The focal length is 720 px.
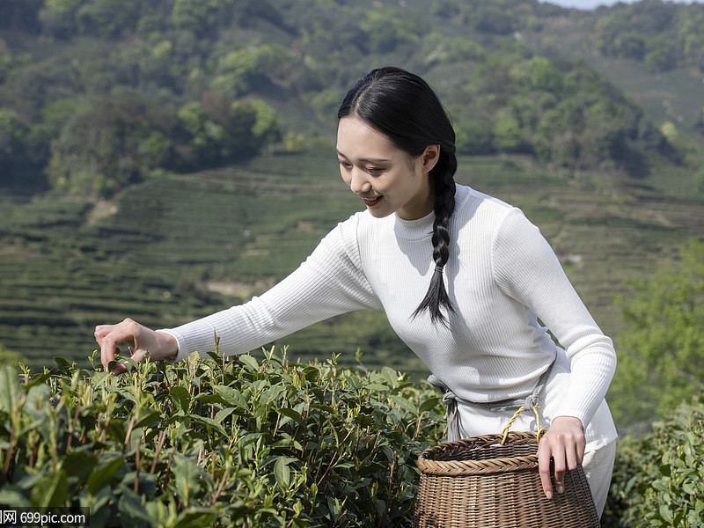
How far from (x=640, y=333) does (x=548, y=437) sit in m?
18.0

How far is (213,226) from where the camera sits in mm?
48308

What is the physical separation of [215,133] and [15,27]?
32.6m

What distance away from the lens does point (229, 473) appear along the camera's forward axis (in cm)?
84

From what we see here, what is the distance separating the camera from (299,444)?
1.02 meters

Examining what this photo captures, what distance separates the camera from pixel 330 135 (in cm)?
7424

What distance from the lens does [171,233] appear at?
47.0m

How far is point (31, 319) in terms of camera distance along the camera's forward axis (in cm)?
2908

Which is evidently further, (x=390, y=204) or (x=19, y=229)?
(x=19, y=229)

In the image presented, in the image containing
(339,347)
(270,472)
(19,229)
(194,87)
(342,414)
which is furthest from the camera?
(194,87)

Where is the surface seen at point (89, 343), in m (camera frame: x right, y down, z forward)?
(-10.52, 3.19, 28.80)

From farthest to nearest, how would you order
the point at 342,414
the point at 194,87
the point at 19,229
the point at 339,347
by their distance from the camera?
the point at 194,87 > the point at 19,229 > the point at 339,347 > the point at 342,414

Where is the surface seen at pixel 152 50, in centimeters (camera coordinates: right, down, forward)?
(-2195, -2350, 7922)

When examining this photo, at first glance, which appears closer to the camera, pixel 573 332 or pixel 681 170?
pixel 573 332

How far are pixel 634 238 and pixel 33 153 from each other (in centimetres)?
4589

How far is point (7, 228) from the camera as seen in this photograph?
38832mm

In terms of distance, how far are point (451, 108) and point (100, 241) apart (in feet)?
133

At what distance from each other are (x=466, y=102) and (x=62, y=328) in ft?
179

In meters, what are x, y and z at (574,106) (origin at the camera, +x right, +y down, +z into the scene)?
(21.42, -15.23, 69.66)

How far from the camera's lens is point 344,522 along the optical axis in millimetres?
1100

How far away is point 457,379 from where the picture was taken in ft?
4.49

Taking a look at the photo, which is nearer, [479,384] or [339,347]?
[479,384]

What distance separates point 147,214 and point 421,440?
164ft
